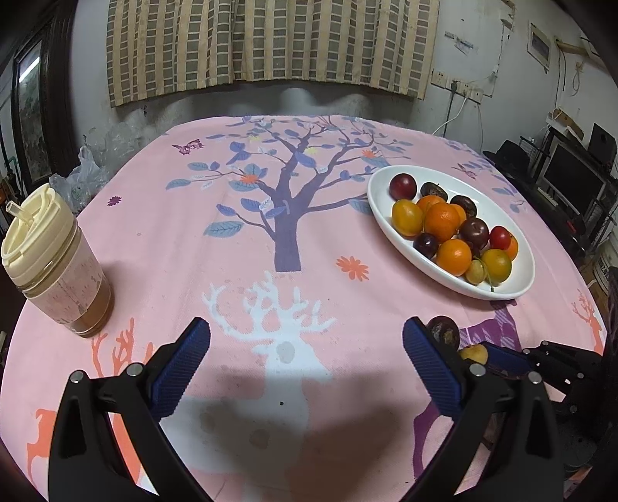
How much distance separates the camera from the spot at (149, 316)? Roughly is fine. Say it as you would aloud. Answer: seventeen centimetres
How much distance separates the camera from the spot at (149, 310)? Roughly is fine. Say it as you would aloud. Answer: seventeen centimetres
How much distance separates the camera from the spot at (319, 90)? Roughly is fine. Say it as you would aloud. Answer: eighty-five centimetres
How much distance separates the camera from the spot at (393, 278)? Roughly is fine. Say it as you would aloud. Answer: twenty-two centimetres
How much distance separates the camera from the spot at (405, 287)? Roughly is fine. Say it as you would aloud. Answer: twenty-one centimetres
